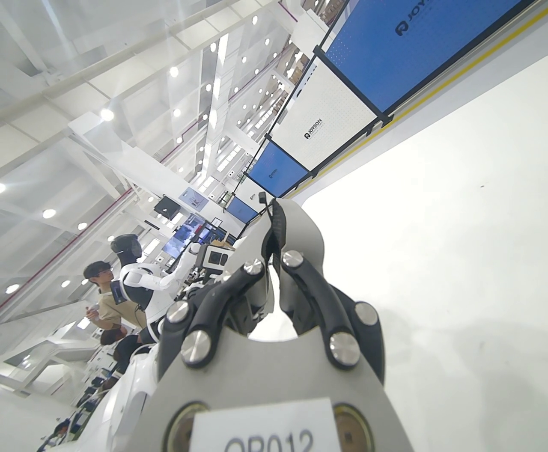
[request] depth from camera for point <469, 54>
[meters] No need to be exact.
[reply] Somewhere near 1.58 meters.
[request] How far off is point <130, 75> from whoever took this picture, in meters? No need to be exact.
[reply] The depth is 4.30 meters.
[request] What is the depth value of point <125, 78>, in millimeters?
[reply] 4256 millimeters from the camera.
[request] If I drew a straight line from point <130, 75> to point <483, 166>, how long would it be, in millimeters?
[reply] It comes to 6295 millimeters.
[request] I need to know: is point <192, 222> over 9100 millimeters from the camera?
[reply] no
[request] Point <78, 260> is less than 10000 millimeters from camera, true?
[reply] yes
